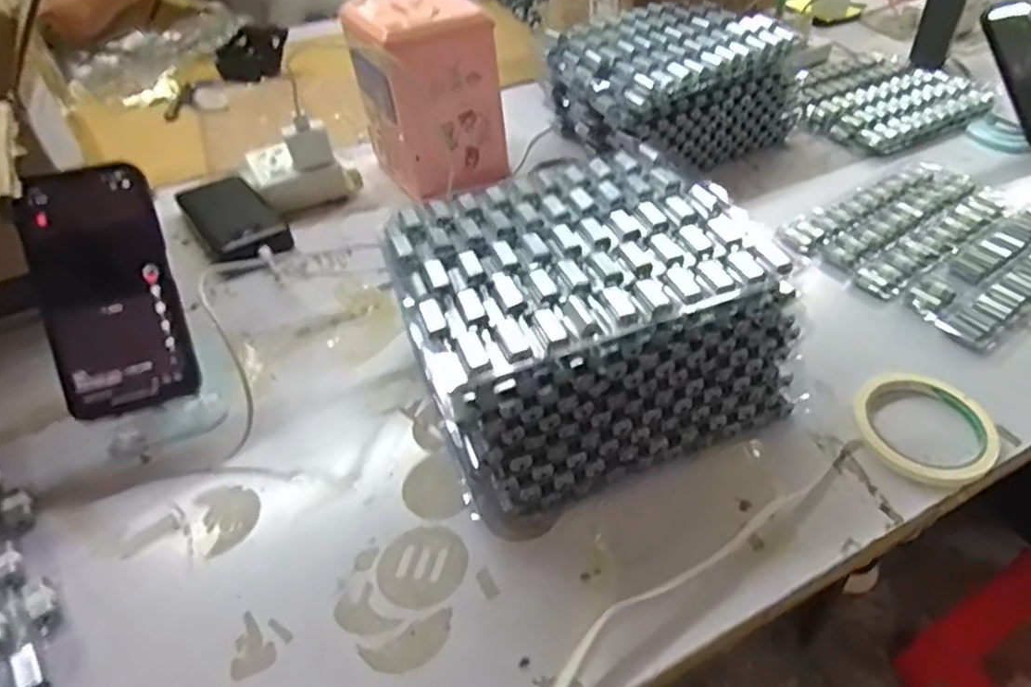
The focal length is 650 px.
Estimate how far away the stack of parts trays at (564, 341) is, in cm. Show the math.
Endpoints: (433, 403), (793, 262)
Real size ≈ 29.3 cm
Size in the image = √((793 − 433)² + (403 − 262)²) = 387 px
Depth = focal length × real size / size in the image = 650 × 29.3 / 387 = 49.2 cm
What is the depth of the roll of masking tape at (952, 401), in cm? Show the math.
Endpoints: (861, 387), (988, 471)
Real size ≈ 11.2 cm
Size in the image = √((988 − 861)² + (471 − 387)²) = 152 px
Depth = focal length × real size / size in the image = 650 × 11.2 / 152 = 47.9 cm
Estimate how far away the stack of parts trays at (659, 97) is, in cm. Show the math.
Endpoints: (547, 79), (800, 91)
Real size ≈ 30.7 cm
Size in the image = √((800 − 547)² + (91 − 79)²) = 253 px
Depth = focal length × real size / size in the image = 650 × 30.7 / 253 = 78.9 cm
